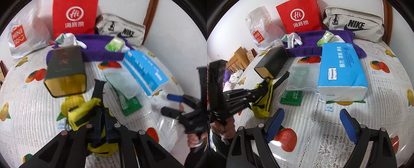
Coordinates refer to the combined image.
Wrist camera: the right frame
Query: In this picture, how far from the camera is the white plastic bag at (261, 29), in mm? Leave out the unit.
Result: 307
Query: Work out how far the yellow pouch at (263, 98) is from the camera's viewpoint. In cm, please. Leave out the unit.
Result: 18.6
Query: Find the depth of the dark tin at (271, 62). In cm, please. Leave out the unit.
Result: 21.7
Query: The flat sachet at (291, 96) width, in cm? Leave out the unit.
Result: 3.2
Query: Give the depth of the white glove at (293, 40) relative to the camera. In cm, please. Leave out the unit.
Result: 32.5
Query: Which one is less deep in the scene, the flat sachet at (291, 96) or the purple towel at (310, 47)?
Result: flat sachet
